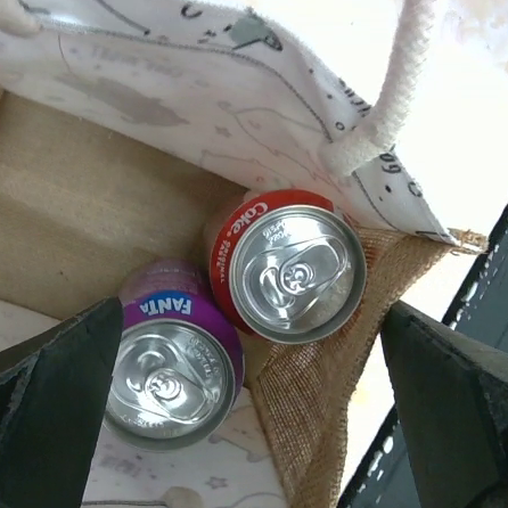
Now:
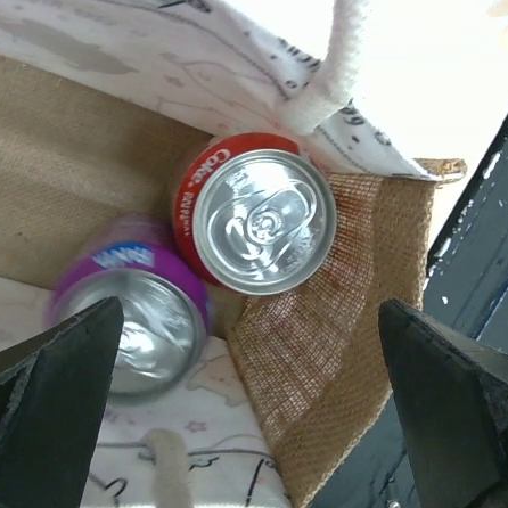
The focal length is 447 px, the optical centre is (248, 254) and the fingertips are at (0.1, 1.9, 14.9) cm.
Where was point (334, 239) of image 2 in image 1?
[362, 296]
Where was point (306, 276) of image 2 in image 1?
[333, 329]
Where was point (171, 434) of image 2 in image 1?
[190, 493]
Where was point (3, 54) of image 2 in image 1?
[64, 109]
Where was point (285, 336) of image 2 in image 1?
[303, 387]
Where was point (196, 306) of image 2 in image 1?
[227, 355]
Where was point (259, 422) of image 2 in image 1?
[279, 479]
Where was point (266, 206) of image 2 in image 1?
[299, 258]
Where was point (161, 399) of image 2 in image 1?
[184, 452]
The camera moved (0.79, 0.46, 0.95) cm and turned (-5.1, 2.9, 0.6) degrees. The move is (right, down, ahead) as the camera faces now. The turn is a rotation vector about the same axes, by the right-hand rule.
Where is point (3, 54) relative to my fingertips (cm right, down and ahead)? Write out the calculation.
Same point in image 1: (64, 109)
Lens distortion: too large to triangulate
Depth ≈ 22.4 cm
Right of the camera ≈ -12.4 cm
Down from the camera ≈ -10.2 cm
From the fingertips = (right, down, depth) - fingertips = (-12.4, -10.2, 22.4) - (0.1, 1.9, 14.9) = (-12.5, -12.1, 7.5) cm
Between the fingers? no
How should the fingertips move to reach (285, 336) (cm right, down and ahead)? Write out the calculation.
Same point in image 1: (303, 387)
Lens distortion: small
Corrected for the turn = (303, 387) rotated by (5.1, -2.9, -0.6) degrees = (280, 344)
Shift in y = 344 - 336 = 8 px, too small to triangulate
Depth ≈ 21.5 cm
Right of the camera = (x - centre x) · depth / focal length = (285 - 248) · 21.5 / 447 = 1.8 cm
Down from the camera = (y - centre y) · depth / focal length = (336 - 254) · 21.5 / 447 = 3.9 cm
From the fingertips = (right, down, depth) - fingertips = (1.8, 3.9, 21.5) - (0.1, 1.9, 14.9) = (1.7, 2.0, 6.6) cm
Between the fingers? no
